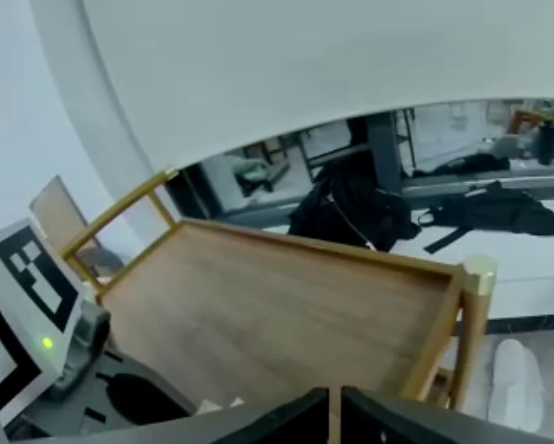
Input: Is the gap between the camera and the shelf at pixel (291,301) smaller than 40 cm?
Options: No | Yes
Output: Yes
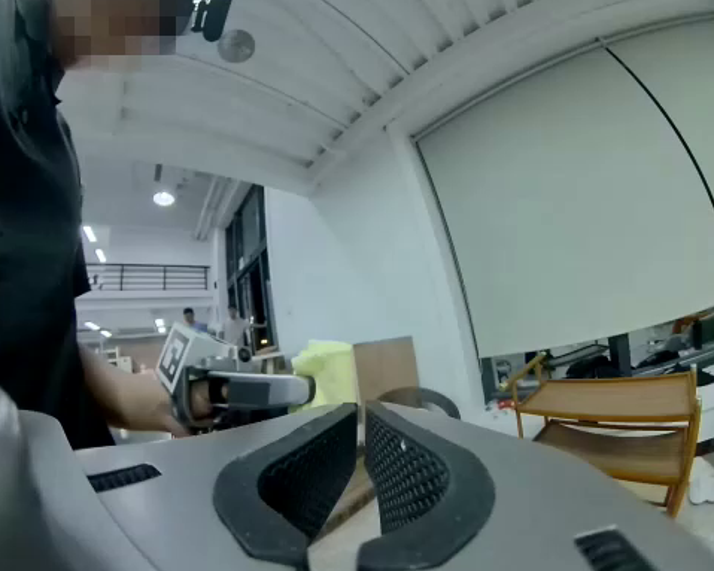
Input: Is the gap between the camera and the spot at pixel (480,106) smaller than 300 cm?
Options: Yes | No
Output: Yes
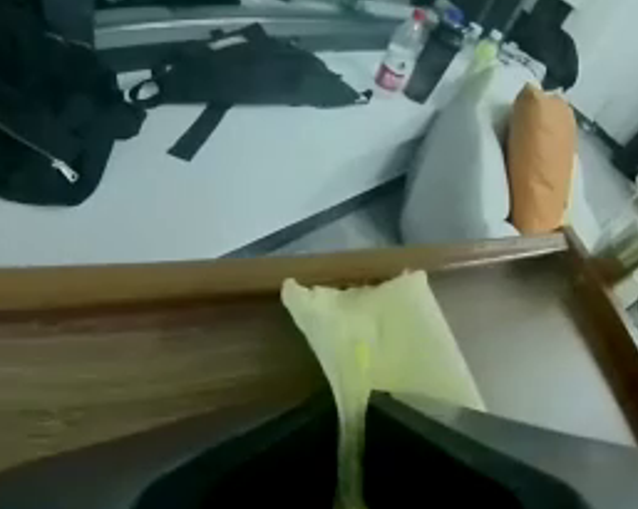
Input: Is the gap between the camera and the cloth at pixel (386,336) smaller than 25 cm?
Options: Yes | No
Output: Yes
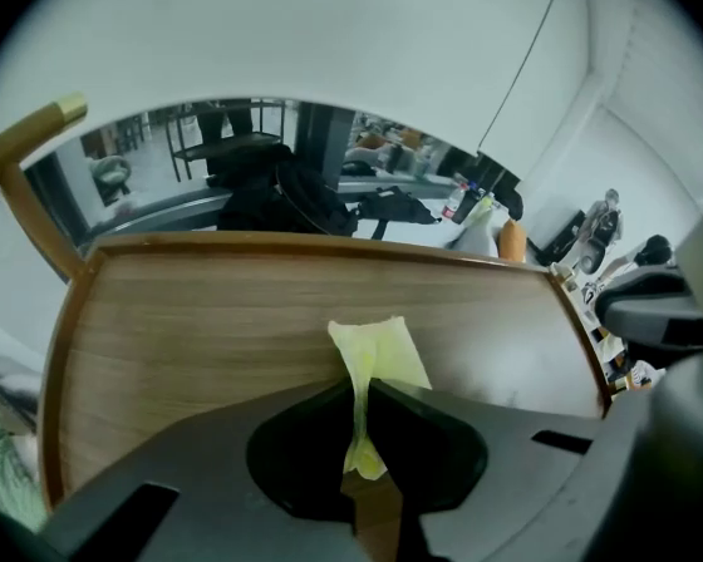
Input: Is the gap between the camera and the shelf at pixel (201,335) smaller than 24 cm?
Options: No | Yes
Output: Yes
